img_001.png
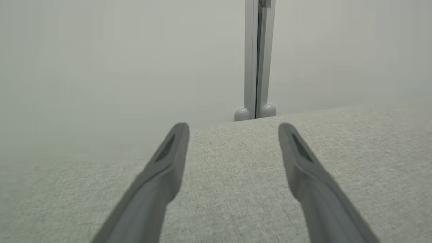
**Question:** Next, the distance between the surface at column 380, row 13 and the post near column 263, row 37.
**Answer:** About 31.1 cm.

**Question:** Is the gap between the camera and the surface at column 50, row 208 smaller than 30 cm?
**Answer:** yes

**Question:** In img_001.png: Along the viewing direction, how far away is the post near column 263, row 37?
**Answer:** Around 50.4 cm.

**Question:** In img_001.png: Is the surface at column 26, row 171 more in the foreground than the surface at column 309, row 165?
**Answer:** no

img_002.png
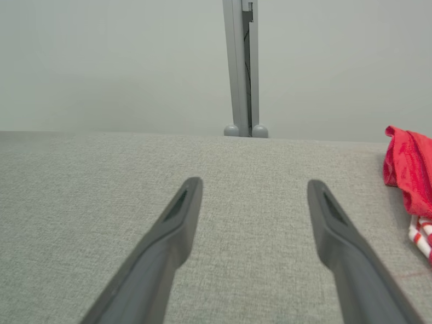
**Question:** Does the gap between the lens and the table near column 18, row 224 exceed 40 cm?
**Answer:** no

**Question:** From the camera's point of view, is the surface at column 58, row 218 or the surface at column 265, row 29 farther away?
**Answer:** That's the surface at column 265, row 29.

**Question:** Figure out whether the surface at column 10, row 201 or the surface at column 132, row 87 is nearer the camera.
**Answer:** It looks like the surface at column 10, row 201 is nearer.

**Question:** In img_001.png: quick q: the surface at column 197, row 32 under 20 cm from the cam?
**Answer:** no

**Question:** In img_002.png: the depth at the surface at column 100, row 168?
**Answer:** It's 31.8 cm away.

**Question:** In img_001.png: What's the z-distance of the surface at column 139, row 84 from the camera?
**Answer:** Roughly 49.9 cm from the viewpoint.

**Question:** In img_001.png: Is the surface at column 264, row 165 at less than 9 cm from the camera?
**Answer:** no

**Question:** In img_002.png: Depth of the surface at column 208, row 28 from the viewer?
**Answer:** 56.4 cm from the camera.

